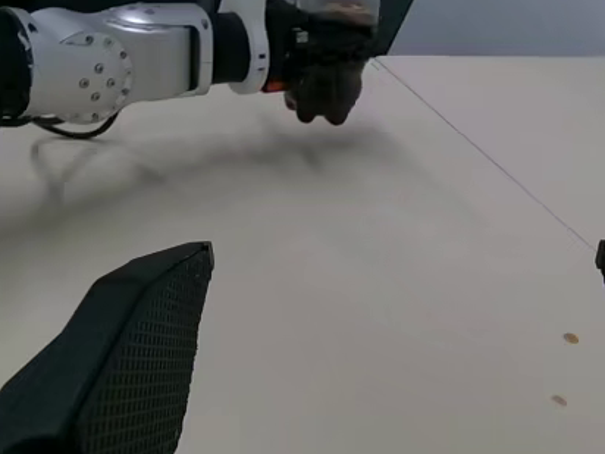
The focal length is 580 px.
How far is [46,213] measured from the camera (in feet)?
1.22

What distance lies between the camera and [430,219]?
1.324 feet

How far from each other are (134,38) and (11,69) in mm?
73

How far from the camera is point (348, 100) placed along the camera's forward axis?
46.4 centimetres

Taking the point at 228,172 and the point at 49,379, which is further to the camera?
the point at 228,172

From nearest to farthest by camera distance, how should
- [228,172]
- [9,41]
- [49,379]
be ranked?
[49,379] → [9,41] → [228,172]

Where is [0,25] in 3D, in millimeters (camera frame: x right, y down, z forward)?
(-154, -104, 309)

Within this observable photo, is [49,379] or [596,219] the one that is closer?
[49,379]

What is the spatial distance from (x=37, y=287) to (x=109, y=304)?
0.27 meters

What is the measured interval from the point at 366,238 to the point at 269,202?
0.238 feet

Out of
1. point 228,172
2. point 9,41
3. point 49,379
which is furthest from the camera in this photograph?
point 228,172

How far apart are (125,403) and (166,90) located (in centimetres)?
34.0

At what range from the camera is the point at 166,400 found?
0.08 m

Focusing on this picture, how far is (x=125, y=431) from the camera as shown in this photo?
0.226 ft

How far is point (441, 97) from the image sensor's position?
23.71 inches

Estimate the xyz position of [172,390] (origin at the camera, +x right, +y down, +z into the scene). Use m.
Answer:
(-0.018, 0.022, 0.084)

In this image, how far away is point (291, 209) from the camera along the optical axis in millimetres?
396

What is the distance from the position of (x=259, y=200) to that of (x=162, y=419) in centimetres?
32.4

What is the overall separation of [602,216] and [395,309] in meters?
0.21

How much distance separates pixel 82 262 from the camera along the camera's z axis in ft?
1.11

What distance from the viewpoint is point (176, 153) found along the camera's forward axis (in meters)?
0.44

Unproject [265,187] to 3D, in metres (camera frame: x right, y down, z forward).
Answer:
(-0.025, -0.029, 0.416)
